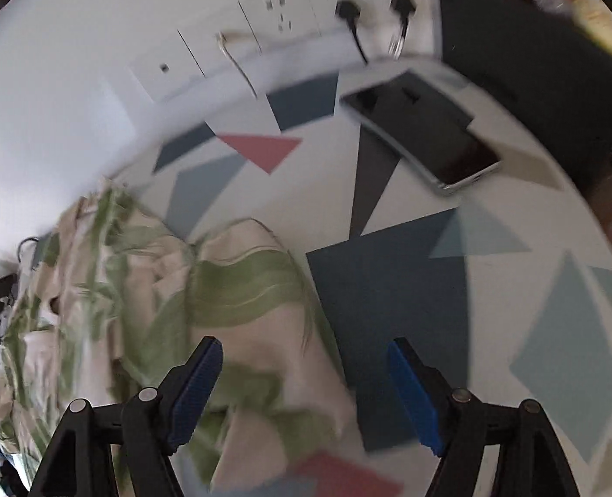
1. From the camera, how far is the surface at (213, 98)?
about 32.8 centimeters
2. How far does the surface at (284, 180) lie from the point of view of this shot?
about 23.3 centimeters
3. Nearer to camera: the surface at (285, 144), or the surface at (260, 401)?
the surface at (260, 401)
4. which is deeper the surface at (218, 284) or the surface at (503, 136)
the surface at (503, 136)
5. Please give distance of the surface at (488, 342) from the surface at (260, 401).
about 13.7 centimeters
6. The surface at (488, 342) — depth?
about 12.7 centimeters
7. what is distance between the surface at (285, 144) and the surface at (213, 98)
about 17.2 centimeters
8. From the surface at (284, 180), how far is the surface at (218, 284)?
about 11.3 centimeters
